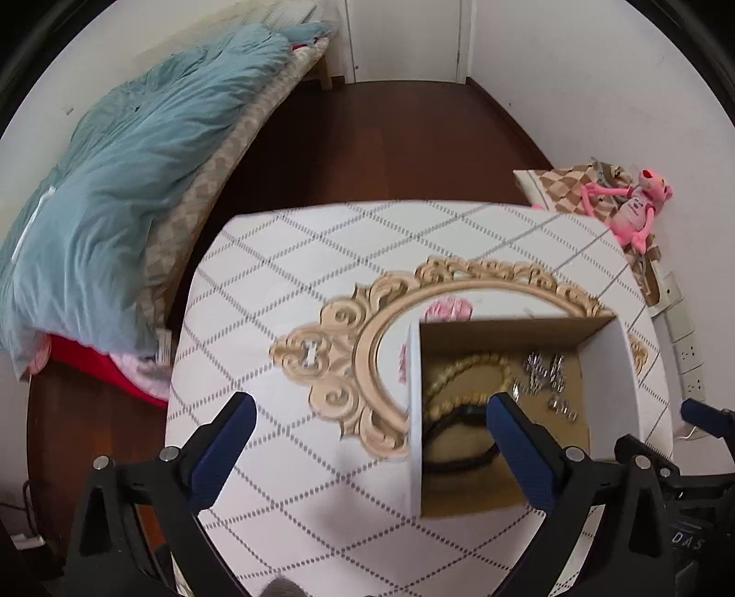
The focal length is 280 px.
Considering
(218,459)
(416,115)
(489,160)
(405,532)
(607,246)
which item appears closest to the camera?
(218,459)

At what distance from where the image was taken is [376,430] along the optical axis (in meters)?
0.21

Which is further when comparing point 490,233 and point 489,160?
point 489,160

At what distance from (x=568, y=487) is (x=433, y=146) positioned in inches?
54.01

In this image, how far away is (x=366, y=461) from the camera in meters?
0.20

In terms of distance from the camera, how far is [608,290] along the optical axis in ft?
0.81

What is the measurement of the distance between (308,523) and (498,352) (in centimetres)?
21.2

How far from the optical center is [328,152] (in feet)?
3.71

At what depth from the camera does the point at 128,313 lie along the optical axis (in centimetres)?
24.0

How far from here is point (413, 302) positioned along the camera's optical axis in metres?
0.26

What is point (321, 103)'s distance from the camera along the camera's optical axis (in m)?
1.45

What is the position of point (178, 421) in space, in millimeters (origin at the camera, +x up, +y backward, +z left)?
(-107, -214, 188)

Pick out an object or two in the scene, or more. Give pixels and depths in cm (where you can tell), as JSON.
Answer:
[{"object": "bead bracelet", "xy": [464, 372]}, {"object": "blue quilt", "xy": [115, 184]}, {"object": "box", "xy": [607, 368], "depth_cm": 17.1}]

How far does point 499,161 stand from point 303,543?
142.3 cm

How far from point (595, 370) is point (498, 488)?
0.13 meters

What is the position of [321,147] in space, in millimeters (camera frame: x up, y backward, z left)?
(777, -1156, 228)

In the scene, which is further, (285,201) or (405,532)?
(285,201)

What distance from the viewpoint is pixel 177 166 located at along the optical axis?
33.1 cm
